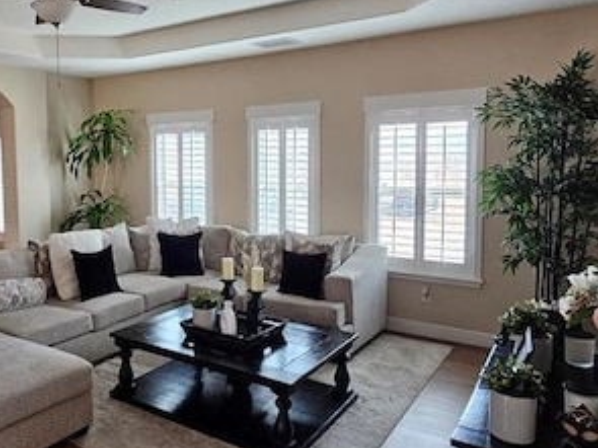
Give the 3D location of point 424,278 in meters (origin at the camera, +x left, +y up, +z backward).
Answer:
(-1.05, -0.47, -5.32)

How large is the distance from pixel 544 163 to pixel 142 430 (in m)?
3.52

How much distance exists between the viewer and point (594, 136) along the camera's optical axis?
179 inches

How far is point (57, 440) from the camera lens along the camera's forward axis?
292 cm

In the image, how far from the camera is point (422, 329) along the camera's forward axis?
535 cm

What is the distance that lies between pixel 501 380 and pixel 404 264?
3144 mm

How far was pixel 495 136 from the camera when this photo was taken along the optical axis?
489 cm

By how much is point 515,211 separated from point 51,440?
3411 millimetres

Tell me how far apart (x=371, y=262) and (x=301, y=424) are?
77.4 inches

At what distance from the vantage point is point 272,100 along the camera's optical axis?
5768 millimetres

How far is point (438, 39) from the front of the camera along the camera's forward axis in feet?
16.5

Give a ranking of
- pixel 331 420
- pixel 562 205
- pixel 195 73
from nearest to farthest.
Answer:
pixel 331 420 < pixel 562 205 < pixel 195 73

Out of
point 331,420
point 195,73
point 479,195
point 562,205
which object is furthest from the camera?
point 195,73

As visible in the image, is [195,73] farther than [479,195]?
Yes

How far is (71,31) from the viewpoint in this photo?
5237 millimetres

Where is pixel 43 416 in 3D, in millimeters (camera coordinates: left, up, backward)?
(1396, -1052, -2815)

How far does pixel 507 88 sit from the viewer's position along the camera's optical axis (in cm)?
462

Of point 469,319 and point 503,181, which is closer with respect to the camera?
point 503,181

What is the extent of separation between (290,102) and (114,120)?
93.4 inches

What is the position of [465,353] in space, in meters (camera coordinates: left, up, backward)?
(-1.28, -1.04, -4.98)

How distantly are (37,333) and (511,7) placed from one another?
420 centimetres

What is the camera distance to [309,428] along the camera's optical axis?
3395 mm

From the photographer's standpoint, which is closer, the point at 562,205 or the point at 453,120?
the point at 562,205
